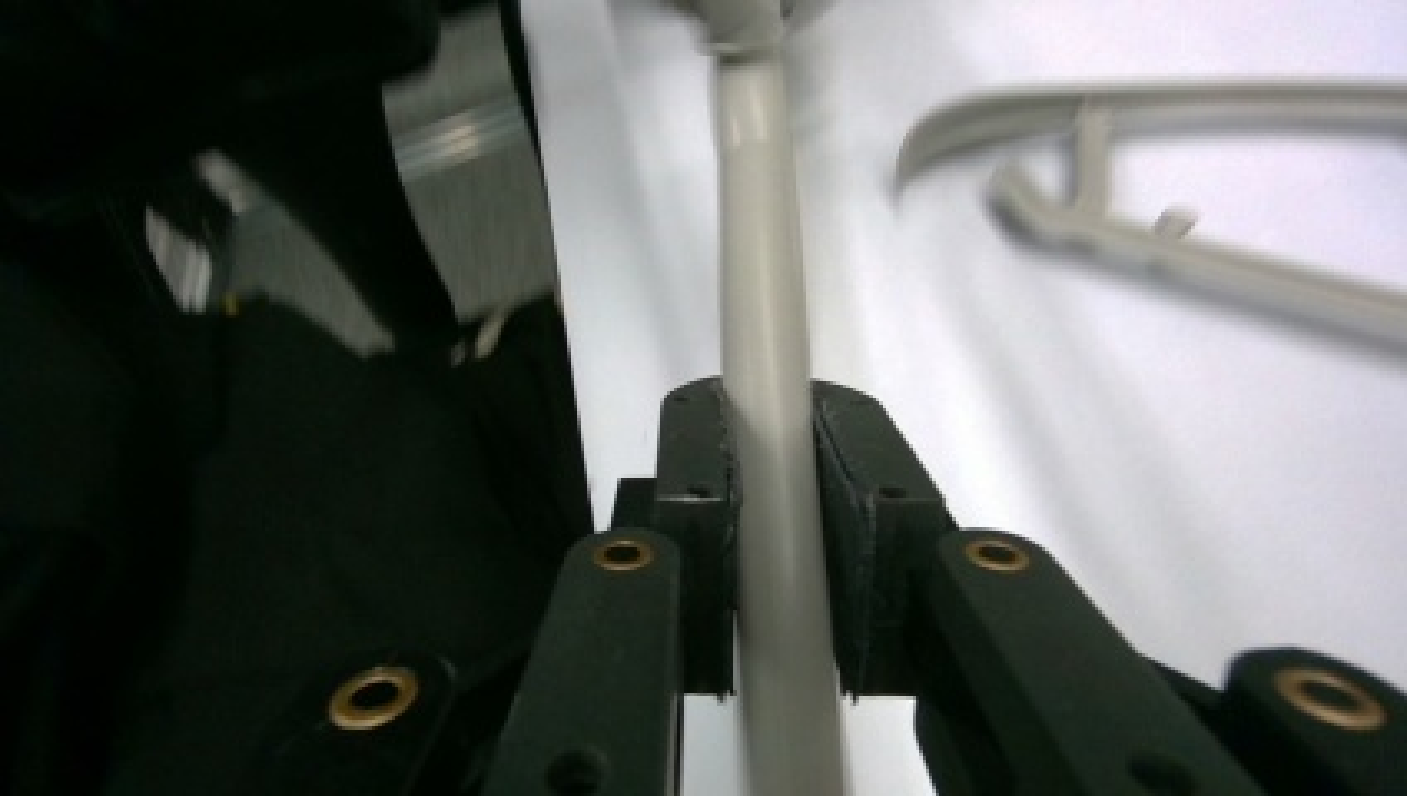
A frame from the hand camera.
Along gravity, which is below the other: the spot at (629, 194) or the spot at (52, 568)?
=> The spot at (629, 194)
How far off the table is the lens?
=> 216 millimeters
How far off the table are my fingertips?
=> 115 millimeters
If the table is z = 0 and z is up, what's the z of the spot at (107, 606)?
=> 23 millimeters
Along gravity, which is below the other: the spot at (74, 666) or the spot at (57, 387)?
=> The spot at (74, 666)
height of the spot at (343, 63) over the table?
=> 28 millimeters
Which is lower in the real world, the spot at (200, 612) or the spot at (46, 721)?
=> The spot at (200, 612)
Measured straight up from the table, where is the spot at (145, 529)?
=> 17 millimeters
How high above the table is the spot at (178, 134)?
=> 27 millimeters
